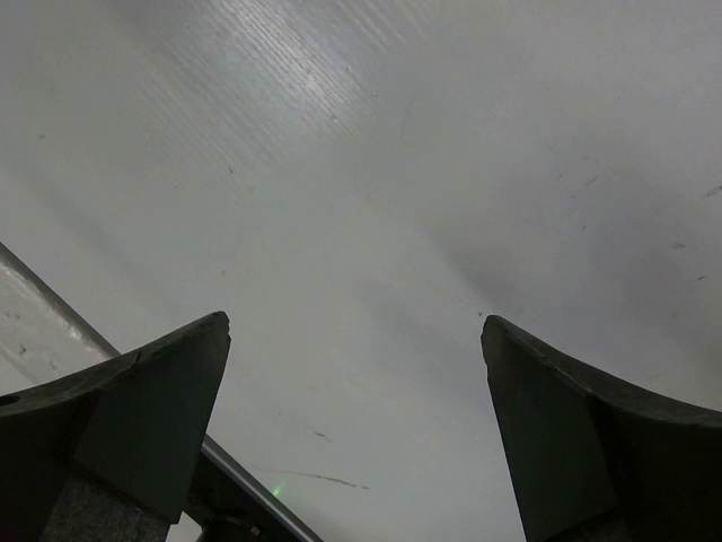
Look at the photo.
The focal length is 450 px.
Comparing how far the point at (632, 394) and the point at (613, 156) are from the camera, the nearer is the point at (632, 394).
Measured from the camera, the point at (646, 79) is 18 cm away.
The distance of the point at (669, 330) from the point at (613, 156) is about 9 cm.
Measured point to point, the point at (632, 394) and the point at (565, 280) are 15 cm apart.
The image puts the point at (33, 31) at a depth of 25 cm.
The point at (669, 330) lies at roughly 22 cm from the camera.
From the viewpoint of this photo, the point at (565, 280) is 23 cm away.
